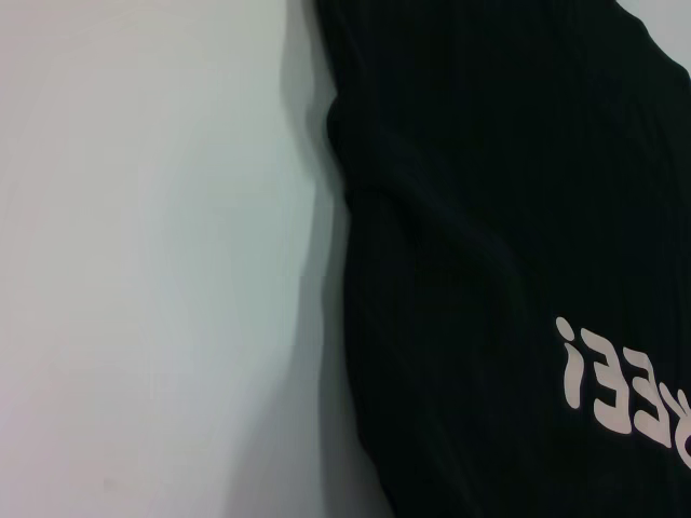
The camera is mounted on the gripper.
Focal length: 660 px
For the spot at pixel (113,214) versus the spot at pixel (22,283), the deeper object is the spot at pixel (113,214).
From the lens, the spot at pixel (189,148) is about 22.5 cm away.
The spot at pixel (610,491) lies at roughly 30.0 cm from the camera.
The estimated depth of the spot at pixel (287,362) from the camera is 21.4 cm.
The range from the camera to the spot at pixel (28,179) is 18.2 cm.
Relative to the camera, the spot at pixel (256,368) sits at a depth of 20.5 cm.
